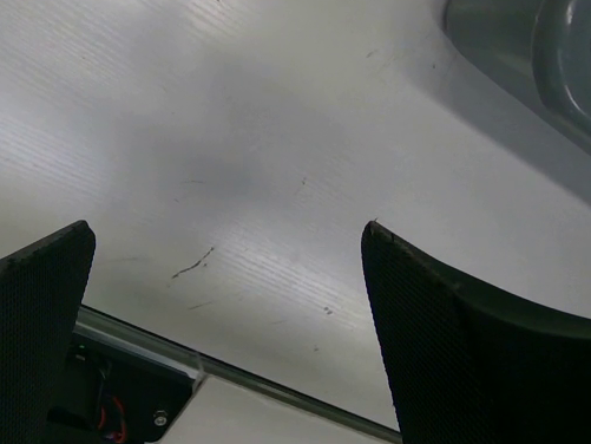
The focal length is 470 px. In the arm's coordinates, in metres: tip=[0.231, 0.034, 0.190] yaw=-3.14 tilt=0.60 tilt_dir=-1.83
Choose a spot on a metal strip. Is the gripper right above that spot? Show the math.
Metal strip: pixel (116, 333)
Spot straight below the gripper: (190, 123)
Error right in the image ≈ -0.063 m
Error up in the image ≈ -0.167 m
Image right, in the arm's axes = (cos(yaw), sin(yaw)) = (cos(-3.14), sin(-3.14)) = (-1.000, -0.002)
Image up, in the arm's axes = (-sin(yaw), cos(yaw)) = (0.002, -1.000)
Move = error right * image right + error up * image up = -0.063 * (-1.000, -0.002) + (-0.167) * (0.002, -1.000) = (0.063, 0.167) m
Target = tip + move = (0.231, 0.034) + (0.063, 0.167) = (0.294, 0.201) m
Length of the move = sqrt(0.063^2 + 0.167^2) = 0.178 m
Lined up (within 0.02 m)? 0.178 >= 0.02, so no
